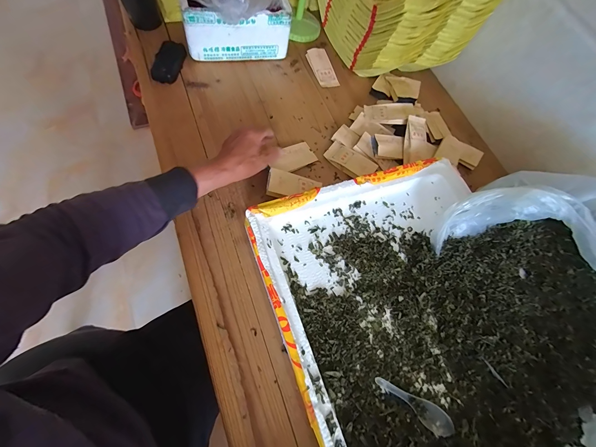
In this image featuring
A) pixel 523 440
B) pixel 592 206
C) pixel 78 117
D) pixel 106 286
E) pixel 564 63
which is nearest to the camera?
pixel 523 440

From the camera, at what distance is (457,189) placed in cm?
56.7

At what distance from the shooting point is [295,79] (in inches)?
26.14

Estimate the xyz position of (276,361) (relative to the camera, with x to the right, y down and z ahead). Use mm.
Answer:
(-34, 213, 421)

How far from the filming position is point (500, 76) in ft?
2.046

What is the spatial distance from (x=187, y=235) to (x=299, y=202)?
20.1 centimetres

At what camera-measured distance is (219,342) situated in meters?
0.419

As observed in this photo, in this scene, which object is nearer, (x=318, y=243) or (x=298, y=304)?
(x=298, y=304)

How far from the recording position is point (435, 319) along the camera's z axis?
1.511ft

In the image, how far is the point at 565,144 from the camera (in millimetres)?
551

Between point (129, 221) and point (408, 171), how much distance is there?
492 mm

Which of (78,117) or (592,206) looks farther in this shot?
(78,117)

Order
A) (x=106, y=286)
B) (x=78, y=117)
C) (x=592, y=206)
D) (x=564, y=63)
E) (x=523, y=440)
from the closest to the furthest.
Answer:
(x=523, y=440), (x=592, y=206), (x=564, y=63), (x=106, y=286), (x=78, y=117)

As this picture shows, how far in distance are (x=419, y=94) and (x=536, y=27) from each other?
0.231 meters

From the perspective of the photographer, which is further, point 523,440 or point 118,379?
point 118,379

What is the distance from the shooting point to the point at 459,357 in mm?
434

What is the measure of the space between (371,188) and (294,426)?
40.7cm

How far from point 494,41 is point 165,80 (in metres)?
0.724

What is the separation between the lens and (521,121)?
616mm

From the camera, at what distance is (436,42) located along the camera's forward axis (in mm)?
601

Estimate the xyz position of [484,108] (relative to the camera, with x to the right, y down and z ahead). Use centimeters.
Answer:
(46.4, -28.6, 68.0)

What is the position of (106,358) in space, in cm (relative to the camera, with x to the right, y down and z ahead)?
(-29.9, 21.1, 42.8)

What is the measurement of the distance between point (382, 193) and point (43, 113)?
4.402 feet
